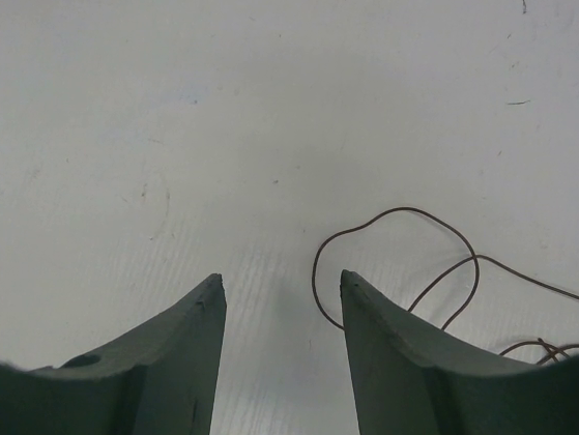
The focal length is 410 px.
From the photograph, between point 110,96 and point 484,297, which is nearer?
point 484,297

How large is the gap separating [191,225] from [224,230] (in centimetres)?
2.2

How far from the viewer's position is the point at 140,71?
0.28 m

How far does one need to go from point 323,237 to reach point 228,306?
0.07 meters

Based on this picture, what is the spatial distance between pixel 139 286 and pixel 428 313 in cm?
17.6

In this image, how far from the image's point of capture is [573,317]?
9.06 inches

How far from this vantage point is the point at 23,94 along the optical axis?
0.914 feet

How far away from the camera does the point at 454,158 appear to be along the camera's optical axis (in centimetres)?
25.2

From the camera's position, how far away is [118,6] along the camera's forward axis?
0.943 ft

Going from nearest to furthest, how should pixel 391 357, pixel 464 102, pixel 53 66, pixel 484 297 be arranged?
pixel 391 357
pixel 484 297
pixel 464 102
pixel 53 66

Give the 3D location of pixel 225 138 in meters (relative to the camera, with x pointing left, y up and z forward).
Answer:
(0.042, 0.051, 0.264)

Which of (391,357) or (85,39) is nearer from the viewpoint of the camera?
(391,357)

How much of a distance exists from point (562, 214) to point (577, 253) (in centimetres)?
2.4

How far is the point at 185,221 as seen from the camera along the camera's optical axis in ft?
0.84

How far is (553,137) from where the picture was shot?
0.25m

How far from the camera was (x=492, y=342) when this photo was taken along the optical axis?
0.23 metres

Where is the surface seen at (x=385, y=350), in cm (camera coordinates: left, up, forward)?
(-2.0, -2.8, 8.4)

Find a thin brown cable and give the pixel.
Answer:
(403, 209)
